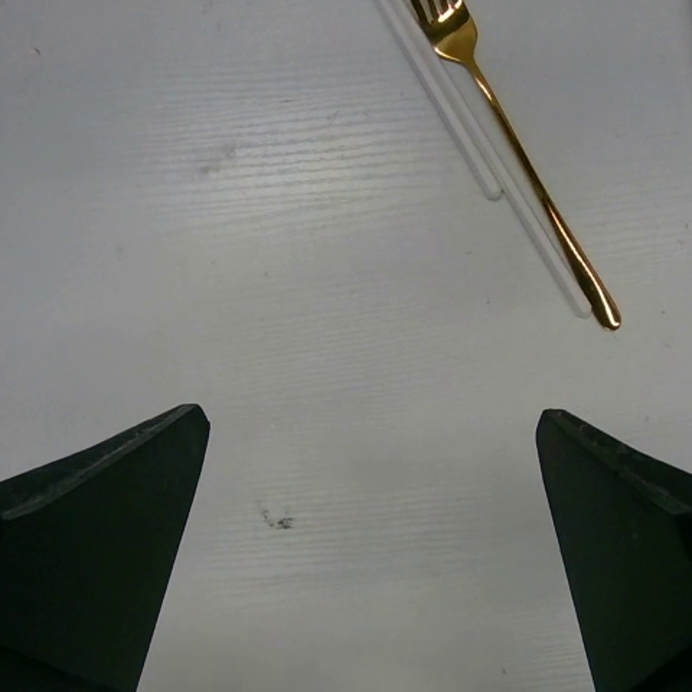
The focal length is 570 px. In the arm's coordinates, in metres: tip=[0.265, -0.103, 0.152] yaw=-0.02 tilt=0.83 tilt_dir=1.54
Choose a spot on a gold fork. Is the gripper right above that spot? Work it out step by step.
Gold fork: pixel (447, 22)
Where the gripper would land: (378, 373)
Gap right in the picture ≈ 0.033 m
Gap up in the picture ≈ 0.171 m
Picture right, in the arm's axes = (cos(yaw), sin(yaw)) = (cos(-0.02), sin(-0.02)) = (1.000, -0.020)
Picture up, in the arm's axes = (-sin(yaw), cos(yaw)) = (0.020, 1.000)
Move = gap right · picture right + gap up · picture up = 0.033 · (1.000, -0.020) + 0.171 · (0.020, 1.000) = (0.036, 0.170) m
New position = tip + move = (0.265, -0.103) + (0.036, 0.170) = (0.301, 0.067) m
Length of the move = √(0.036² + 0.170²) = 0.174 m
Lined up (within 0.02 m)? 0.174 ≥ 0.02, so no
